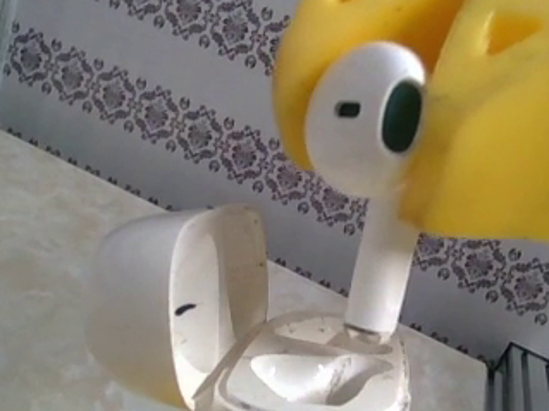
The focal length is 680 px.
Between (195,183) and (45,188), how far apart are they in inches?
7.24

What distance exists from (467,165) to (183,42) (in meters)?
0.76

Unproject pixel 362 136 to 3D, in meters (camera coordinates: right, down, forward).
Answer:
(0.009, -0.007, 0.065)

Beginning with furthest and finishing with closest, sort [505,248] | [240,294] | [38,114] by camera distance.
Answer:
[38,114]
[505,248]
[240,294]

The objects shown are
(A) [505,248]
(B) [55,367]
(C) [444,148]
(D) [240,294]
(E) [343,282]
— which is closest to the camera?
(C) [444,148]

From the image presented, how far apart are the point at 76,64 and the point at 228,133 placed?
210 mm

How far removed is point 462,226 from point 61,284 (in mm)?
539

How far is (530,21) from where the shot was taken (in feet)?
0.21

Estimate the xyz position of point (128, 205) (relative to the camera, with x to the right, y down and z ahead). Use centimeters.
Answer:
(-15.9, 0.1, 74.6)

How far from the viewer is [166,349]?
0.230 feet

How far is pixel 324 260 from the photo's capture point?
80.5cm

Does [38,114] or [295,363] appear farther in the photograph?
[38,114]

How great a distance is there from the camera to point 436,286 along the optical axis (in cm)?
77.1

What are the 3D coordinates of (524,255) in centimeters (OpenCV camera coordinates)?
(27.4, 5.5, 73.2)

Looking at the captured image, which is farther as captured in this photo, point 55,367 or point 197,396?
point 55,367

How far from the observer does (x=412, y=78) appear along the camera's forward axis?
0.06 meters

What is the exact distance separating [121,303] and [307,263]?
746mm

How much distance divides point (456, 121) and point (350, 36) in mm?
16

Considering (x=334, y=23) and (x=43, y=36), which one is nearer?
(x=334, y=23)

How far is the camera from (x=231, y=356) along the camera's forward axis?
0.07 meters

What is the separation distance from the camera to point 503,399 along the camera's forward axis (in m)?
0.66

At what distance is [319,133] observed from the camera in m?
0.07

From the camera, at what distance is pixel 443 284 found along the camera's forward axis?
2.518 feet
